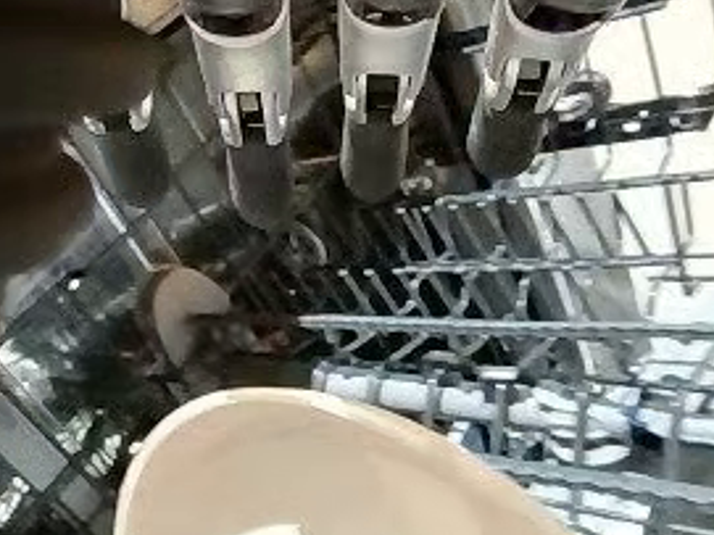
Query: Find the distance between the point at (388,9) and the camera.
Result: 15.0 cm
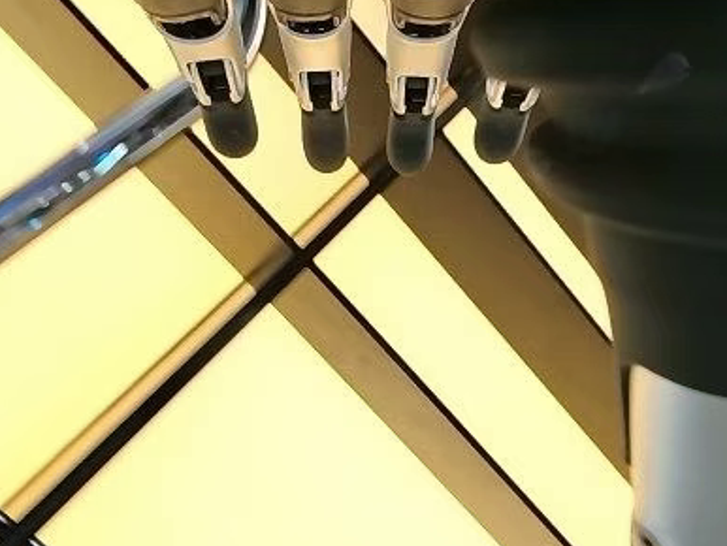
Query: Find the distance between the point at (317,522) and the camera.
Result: 100.6 cm
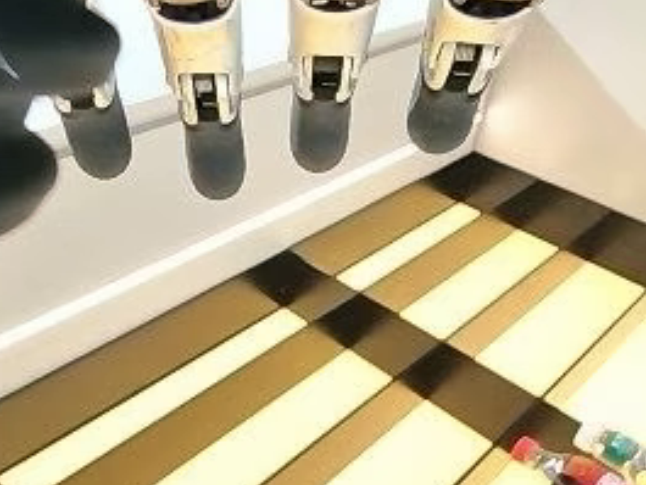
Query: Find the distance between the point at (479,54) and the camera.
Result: 15.7 cm
